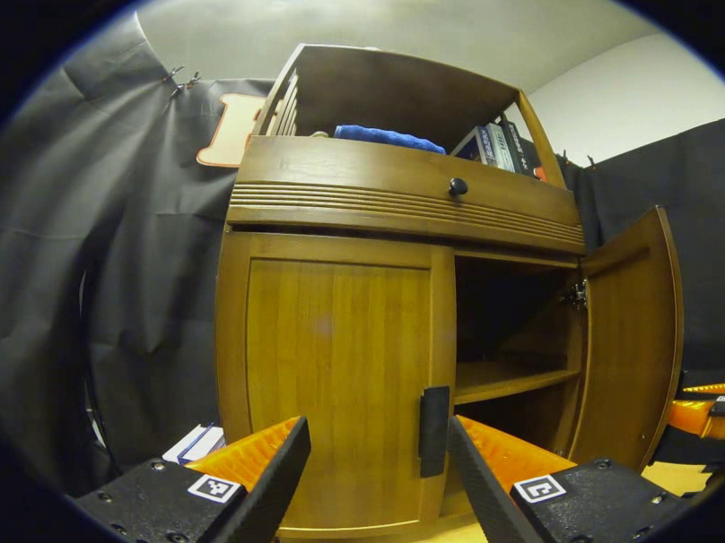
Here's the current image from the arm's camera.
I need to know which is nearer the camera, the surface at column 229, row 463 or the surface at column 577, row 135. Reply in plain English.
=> When the surface at column 229, row 463 and the surface at column 577, row 135 are compared by distance to the camera, the closer is the surface at column 229, row 463.
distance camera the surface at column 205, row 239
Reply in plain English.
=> Looking through the camera, the surface at column 205, row 239 is about 24.8 in away.
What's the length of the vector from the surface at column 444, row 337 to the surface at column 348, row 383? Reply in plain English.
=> The Euclidean distance from the surface at column 444, row 337 to the surface at column 348, row 383 measures 4.9 in.
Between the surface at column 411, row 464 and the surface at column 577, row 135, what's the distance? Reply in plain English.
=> The 3D distance between the surface at column 411, row 464 and the surface at column 577, row 135 comes to 70.0 in.
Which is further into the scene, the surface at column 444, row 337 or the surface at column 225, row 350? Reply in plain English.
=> Comparing the surface at column 444, row 337 with the surface at column 225, row 350, the object at greater depth is the surface at column 444, row 337.
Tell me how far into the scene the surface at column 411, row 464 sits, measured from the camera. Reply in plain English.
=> The surface at column 411, row 464 is at a depth of 10.7 in.
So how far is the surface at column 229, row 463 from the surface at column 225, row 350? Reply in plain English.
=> The 3D distance between the surface at column 229, row 463 and the surface at column 225, row 350 comes to 7.8 in.
